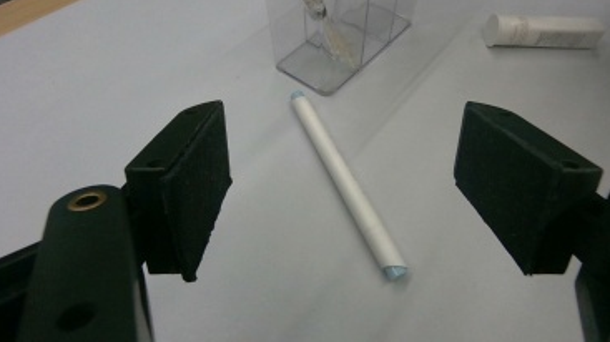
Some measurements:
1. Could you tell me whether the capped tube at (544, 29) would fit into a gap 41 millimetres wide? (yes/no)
yes
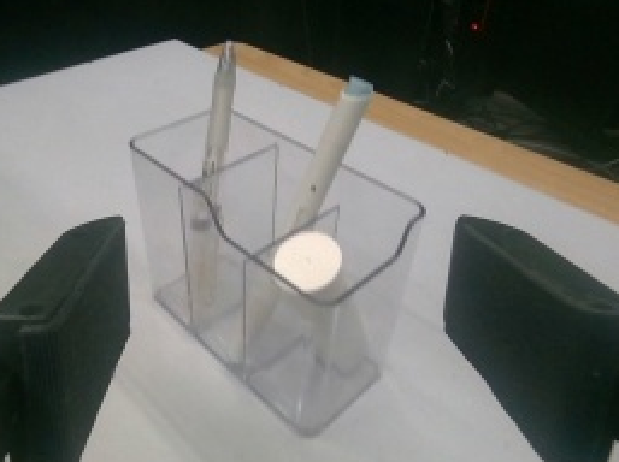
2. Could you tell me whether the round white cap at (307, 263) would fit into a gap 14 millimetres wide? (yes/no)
no
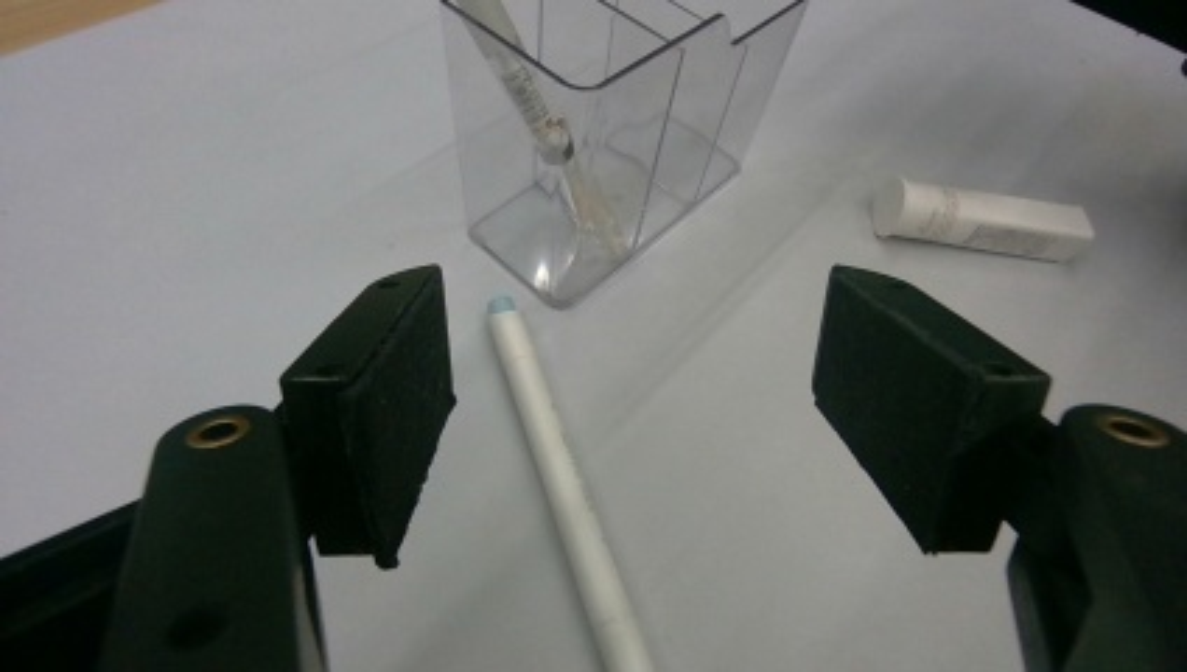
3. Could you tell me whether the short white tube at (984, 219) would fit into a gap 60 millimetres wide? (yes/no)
yes
